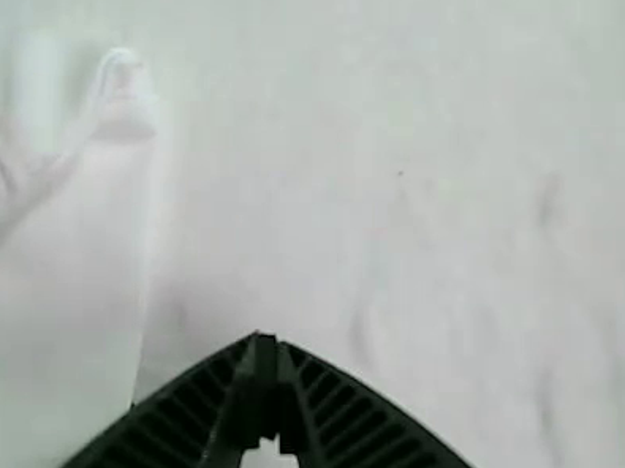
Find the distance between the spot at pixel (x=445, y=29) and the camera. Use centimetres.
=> ~17.2 centimetres.
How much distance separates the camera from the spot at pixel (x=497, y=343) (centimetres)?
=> ~15.0 centimetres.
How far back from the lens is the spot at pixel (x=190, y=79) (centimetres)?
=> ~17.1 centimetres.
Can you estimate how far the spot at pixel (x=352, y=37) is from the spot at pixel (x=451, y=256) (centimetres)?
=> ~5.8 centimetres.
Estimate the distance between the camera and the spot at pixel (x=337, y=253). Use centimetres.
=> ~15.7 centimetres.
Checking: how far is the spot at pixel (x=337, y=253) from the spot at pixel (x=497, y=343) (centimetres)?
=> ~3.9 centimetres.
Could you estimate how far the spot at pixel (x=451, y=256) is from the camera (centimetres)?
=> ~15.5 centimetres.
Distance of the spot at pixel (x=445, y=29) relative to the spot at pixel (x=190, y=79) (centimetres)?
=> ~6.2 centimetres.
